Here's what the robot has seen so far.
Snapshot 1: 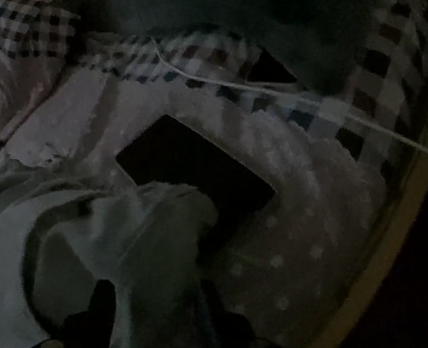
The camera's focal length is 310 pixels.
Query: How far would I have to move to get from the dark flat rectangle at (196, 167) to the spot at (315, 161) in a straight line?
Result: roughly 4.0 inches
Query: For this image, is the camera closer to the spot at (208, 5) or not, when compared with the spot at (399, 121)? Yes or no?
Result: no
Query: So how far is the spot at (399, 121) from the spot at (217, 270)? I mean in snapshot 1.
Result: roughly 8.1 inches
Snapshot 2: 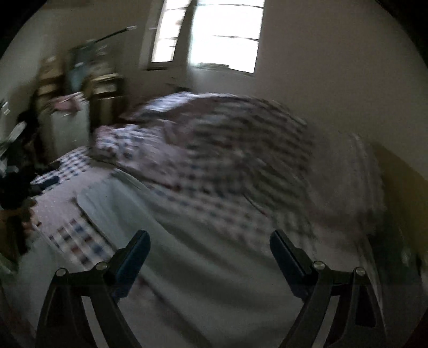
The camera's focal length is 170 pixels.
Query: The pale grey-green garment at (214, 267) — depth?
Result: roughly 13.1 inches
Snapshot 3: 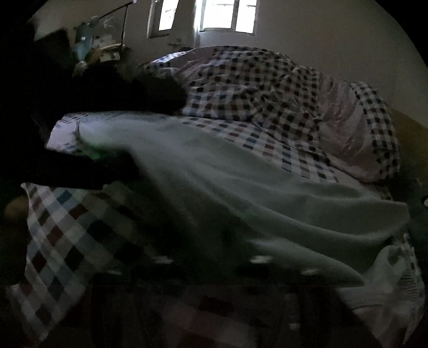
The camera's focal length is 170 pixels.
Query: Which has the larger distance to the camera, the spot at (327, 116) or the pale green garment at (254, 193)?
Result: the spot at (327, 116)
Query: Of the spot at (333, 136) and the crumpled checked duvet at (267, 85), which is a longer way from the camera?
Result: the crumpled checked duvet at (267, 85)
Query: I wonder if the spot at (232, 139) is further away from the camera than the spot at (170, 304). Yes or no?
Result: yes
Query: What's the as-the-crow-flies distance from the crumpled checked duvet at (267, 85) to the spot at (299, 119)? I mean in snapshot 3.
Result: roughly 9.0 inches
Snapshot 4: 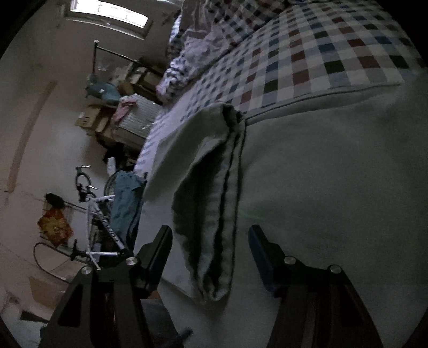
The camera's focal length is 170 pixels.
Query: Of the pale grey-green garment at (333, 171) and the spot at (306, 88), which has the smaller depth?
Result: the pale grey-green garment at (333, 171)
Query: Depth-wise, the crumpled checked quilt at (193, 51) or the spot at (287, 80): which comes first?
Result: the spot at (287, 80)
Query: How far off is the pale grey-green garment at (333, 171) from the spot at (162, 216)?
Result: roughly 9.6 inches
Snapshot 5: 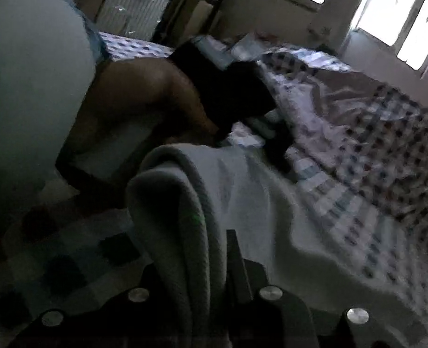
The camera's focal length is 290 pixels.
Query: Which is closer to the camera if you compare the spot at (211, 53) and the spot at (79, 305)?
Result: the spot at (79, 305)
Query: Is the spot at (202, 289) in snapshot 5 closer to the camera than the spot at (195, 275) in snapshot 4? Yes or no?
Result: yes
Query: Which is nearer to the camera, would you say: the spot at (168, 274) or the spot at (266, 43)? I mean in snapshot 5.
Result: the spot at (168, 274)
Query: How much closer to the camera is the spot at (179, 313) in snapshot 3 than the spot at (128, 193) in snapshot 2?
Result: 15.4 inches
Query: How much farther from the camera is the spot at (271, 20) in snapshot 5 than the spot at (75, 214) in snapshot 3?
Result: 48.1 inches
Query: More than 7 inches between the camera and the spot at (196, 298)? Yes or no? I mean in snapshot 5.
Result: no
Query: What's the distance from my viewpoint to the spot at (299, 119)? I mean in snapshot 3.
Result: roughly 19.3 inches
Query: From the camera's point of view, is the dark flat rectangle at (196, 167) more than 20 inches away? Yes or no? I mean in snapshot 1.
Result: no
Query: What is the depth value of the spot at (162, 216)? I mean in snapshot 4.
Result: roughly 10.3 inches
